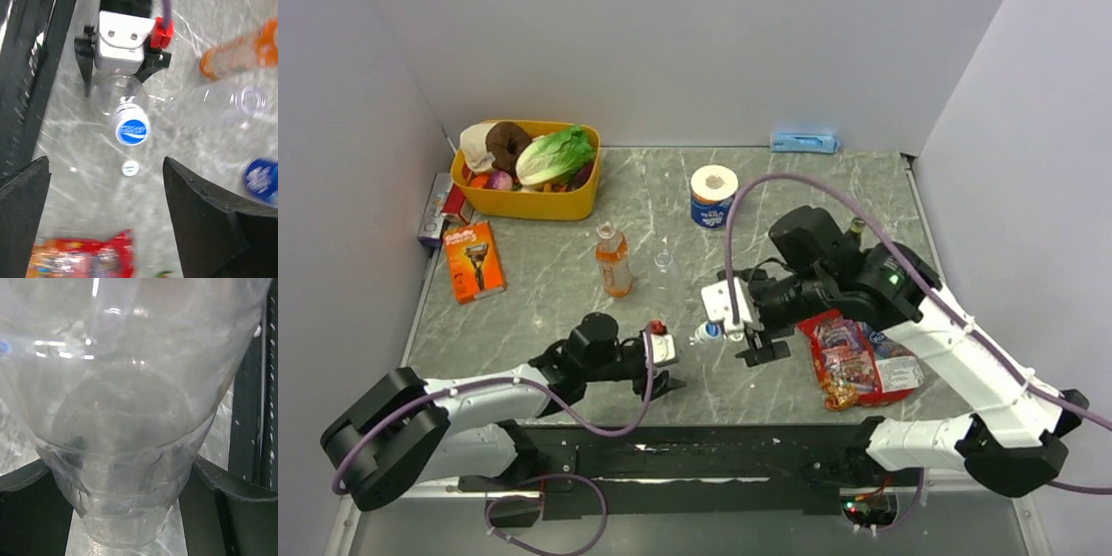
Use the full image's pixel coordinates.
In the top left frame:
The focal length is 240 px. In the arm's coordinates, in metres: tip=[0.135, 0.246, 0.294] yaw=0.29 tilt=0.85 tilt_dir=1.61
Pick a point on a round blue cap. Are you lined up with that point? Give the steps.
Round blue cap: pixel (131, 130)
Spot straight below the gripper: (68, 134)
Gap right in the picture ≈ 0.034 m
Gap up in the picture ≈ 0.018 m
Picture right, in the arm's axes = (cos(yaw), sin(yaw)) = (cos(0.29), sin(0.29)) = (0.958, 0.286)
Picture up, in the arm's axes = (-sin(yaw), cos(yaw)) = (-0.286, 0.958)
Move = gap right · picture right + gap up · picture up = 0.034 · (0.958, 0.286) + 0.018 · (-0.286, 0.958) = (0.027, 0.027) m
Goal = tip + move = (0.135, 0.246) + (0.027, 0.027) = (0.162, 0.273) m
Distance to move = √(0.027² + 0.027²) = 0.038 m
Lined up (within 0.02 m)? 0.038 ≥ 0.02, so no
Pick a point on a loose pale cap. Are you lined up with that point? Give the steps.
Loose pale cap: pixel (128, 168)
Spot straight below the gripper: (68, 134)
Gap right in the picture ≈ 0.111 m
Gap up in the picture ≈ -0.065 m
Picture right, in the arm's axes = (cos(yaw), sin(yaw)) = (cos(0.29), sin(0.29)) = (0.958, 0.286)
Picture up, in the arm's axes = (-sin(yaw), cos(yaw)) = (-0.286, 0.958)
Move = gap right · picture right + gap up · picture up = 0.111 · (0.958, 0.286) + (-0.065) · (-0.286, 0.958) = (0.125, -0.031) m
Goal = tip + move = (0.135, 0.246) + (0.125, -0.031) = (0.260, 0.215) m
Distance to move = √(0.125² + (-0.031)²) = 0.129 m
Lined up (within 0.02 m)? 0.129 ≥ 0.02, so no
